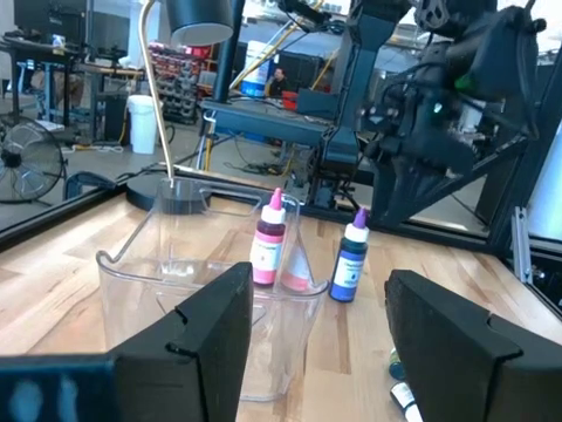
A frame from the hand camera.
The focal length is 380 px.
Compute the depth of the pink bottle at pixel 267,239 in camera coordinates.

It's roughly 43.4 cm from the lens.

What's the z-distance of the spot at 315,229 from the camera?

Roughly 68.6 cm.

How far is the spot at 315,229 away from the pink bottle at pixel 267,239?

Approximately 26.4 cm.

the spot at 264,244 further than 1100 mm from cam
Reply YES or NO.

NO

